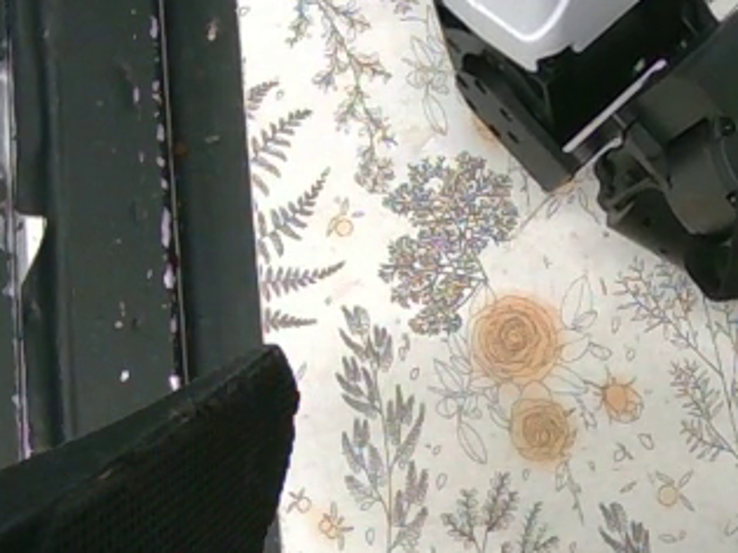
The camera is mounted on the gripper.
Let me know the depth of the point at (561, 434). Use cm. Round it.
That's 45cm.
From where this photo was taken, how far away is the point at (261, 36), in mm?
I'd say 478mm.
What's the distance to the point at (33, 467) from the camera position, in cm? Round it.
The point at (33, 467) sits about 11cm away.
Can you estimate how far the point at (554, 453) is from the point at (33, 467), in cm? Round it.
Around 36cm.
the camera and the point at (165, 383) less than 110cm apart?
yep
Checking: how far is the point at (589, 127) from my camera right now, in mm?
340mm.
